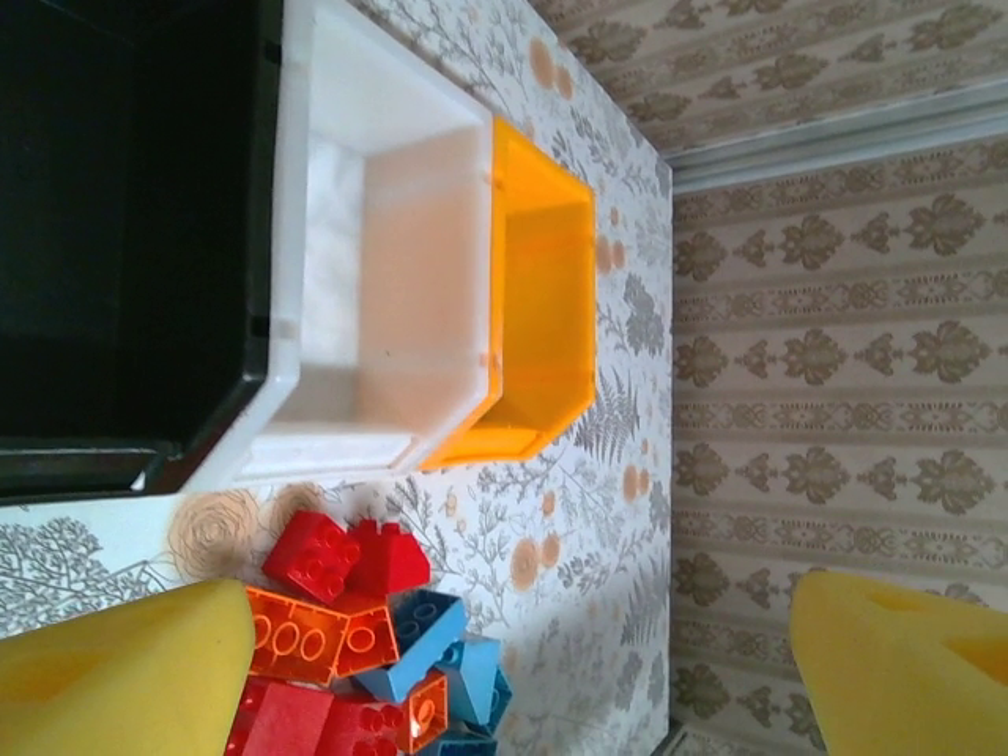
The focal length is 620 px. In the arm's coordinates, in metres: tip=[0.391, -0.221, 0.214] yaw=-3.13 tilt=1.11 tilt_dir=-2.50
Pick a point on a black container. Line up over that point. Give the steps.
Black container: at (137, 106)
Going straight down, the gripper lands at: (4, 524)
Offset right in the picture ≈ 0.025 m
Offset up in the picture ≈ 0.149 m
Picture right, in the arm's axes = (cos(yaw), sin(yaw)) = (cos(-3.13), sin(-3.13)) = (-1.000, -0.012)
Picture up, in the arm's axes = (-sin(yaw), cos(yaw)) = (0.012, -1.000)
Move = offset right * picture right + offset up * picture up = 0.025 * (-1.000, -0.012) + 0.149 * (0.012, -1.000) = (-0.023, -0.149) m
Target = tip + move = (0.391, -0.221) + (-0.023, -0.149) = (0.368, -0.370) m
Length of the move = sqrt((-0.023)^2 + (-0.149)^2) = 0.151 m
Lined up already (within 0.02 m)? 0.151 >= 0.02, so no
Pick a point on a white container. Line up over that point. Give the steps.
White container: at (380, 318)
Going straight down, the gripper lands at: (4, 524)
Offset right in the picture ≈ 0.145 m
Offset up in the picture ≈ 0.088 m
Picture right, in the arm's axes = (cos(yaw), sin(yaw)) = (cos(-3.13), sin(-3.13)) = (-1.000, -0.012)
Picture up, in the arm's axes = (-sin(yaw), cos(yaw)) = (0.012, -1.000)
Move = offset right * picture right + offset up * picture up = 0.145 * (-1.000, -0.012) + 0.088 * (0.012, -1.000) = (-0.144, -0.090) m
Target = tip + move = (0.391, -0.221) + (-0.144, -0.090) = (0.247, -0.311) m
Length of the move = sqrt((-0.144)^2 + (-0.090)^2) = 0.170 m
Lined up already (within 0.02 m)? 0.170 >= 0.02, so no
